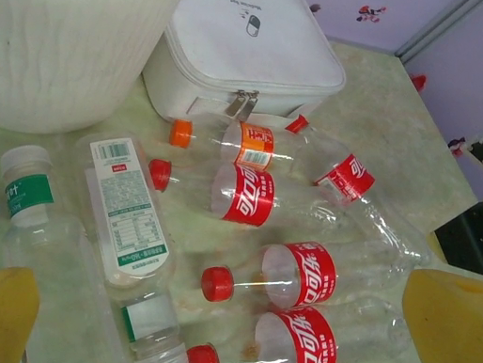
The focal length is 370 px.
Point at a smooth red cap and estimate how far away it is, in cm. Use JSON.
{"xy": [218, 280], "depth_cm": 32.7}
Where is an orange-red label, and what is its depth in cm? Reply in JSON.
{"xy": [256, 153], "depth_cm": 41.5}
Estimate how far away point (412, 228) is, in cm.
54.7
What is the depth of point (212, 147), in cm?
41.8
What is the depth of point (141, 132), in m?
0.425
